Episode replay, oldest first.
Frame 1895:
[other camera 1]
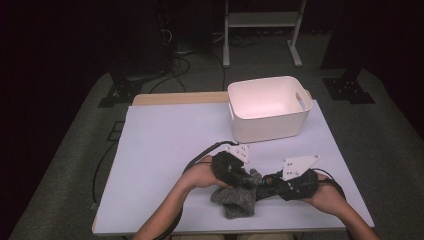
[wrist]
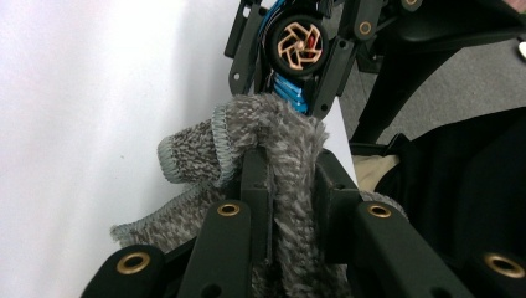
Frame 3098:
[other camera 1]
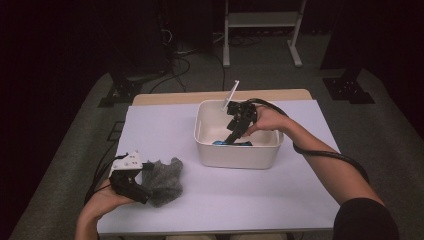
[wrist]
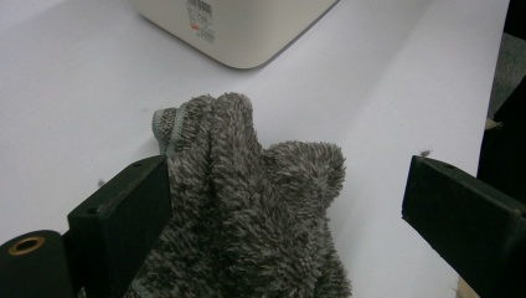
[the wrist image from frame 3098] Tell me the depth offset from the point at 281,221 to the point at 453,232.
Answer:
-3.7 cm
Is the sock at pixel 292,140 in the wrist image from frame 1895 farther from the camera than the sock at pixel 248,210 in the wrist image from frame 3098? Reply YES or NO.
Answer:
NO
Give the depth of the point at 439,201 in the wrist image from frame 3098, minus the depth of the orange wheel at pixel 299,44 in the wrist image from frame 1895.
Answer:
-4.5 cm
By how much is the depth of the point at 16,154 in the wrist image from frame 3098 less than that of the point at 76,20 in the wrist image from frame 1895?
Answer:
4.7 cm
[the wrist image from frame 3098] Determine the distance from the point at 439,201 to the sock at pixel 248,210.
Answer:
6.6 cm
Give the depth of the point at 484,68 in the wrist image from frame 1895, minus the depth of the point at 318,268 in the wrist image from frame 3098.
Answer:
129.2 cm
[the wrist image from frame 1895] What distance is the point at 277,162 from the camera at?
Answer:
8.0 cm
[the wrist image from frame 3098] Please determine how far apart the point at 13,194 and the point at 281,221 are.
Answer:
18.7 cm
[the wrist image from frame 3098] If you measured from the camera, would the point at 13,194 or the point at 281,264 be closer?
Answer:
the point at 281,264
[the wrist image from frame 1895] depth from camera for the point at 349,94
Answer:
115.7 cm
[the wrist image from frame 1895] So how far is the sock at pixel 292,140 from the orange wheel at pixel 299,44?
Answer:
6.1 cm
